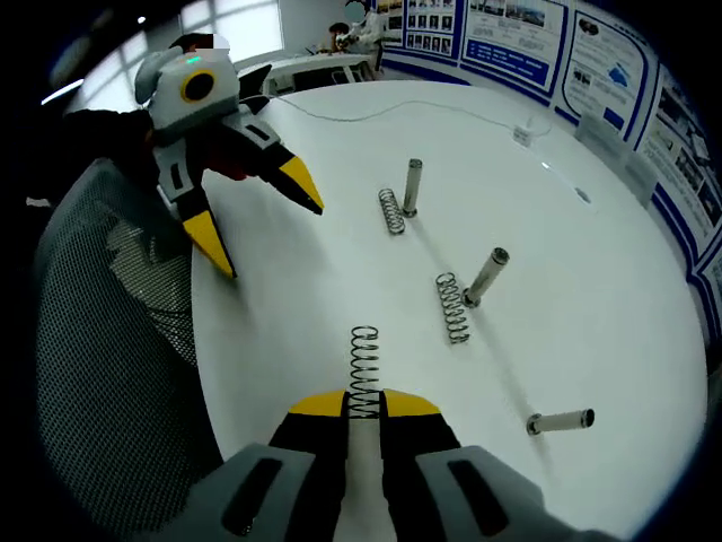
Q1. Can you tell how far the spot at pixel (297, 174) is from the camera, in cm?
A1. about 15.8 centimeters

Q2. Which one is closer to the lens, the spot at pixel (394, 409) or the spot at pixel (311, 110), in this image?
A2. the spot at pixel (394, 409)

Q3. Quick one: the spot at pixel (261, 99) or the spot at pixel (372, 437), which is farther out from the camera?
A3. the spot at pixel (261, 99)

Q4. Does the spot at pixel (530, 267) sit beyond the 30 centimeters mark from the camera? (Y/N)
A4. N

Q5. Tell me the distance from the camera to the spot at pixel (373, 330). Report lengths in cm.
A5. about 16.4 centimeters

Q6. Judging from the image, how far is the spot at pixel (372, 437) from the spot at pixel (261, 99), in cm?
A6. about 74.5 centimeters

